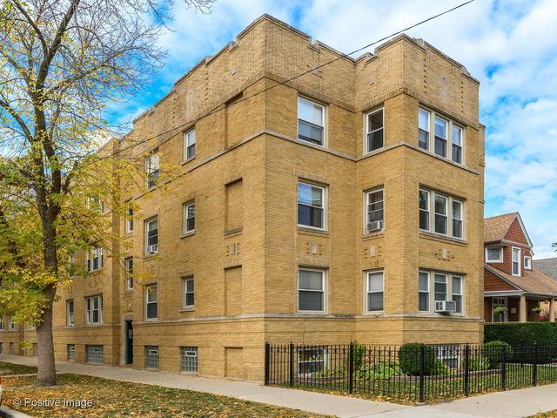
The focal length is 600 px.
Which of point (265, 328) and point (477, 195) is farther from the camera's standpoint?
point (477, 195)

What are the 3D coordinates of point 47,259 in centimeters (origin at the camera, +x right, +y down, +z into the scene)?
(-661, 143, 1720)

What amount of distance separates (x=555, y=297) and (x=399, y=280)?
19.3 metres

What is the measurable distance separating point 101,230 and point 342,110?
8953 mm

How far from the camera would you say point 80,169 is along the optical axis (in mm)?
16453

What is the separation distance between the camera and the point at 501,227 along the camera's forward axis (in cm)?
3506

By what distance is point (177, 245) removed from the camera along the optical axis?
886 inches

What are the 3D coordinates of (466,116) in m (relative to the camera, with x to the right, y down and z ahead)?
(7.05, -3.47, 22.50)

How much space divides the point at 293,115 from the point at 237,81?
233 cm

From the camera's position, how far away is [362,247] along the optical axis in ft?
66.3

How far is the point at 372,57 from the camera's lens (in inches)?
816

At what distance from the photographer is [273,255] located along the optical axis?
1802cm

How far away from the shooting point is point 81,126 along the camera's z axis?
16359 mm

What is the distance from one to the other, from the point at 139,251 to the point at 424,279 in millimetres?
12083

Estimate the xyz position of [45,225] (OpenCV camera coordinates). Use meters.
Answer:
(-6.66, 0.49, 17.20)

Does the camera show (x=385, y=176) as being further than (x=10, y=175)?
Yes

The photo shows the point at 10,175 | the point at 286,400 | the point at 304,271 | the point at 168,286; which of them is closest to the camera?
the point at 286,400

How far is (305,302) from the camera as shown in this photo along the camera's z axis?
19.0 meters

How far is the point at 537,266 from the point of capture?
49.9m

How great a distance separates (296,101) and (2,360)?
915 inches

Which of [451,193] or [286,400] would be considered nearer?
[286,400]

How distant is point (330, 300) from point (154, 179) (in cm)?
688

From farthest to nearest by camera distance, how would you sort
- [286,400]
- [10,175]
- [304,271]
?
[304,271], [10,175], [286,400]
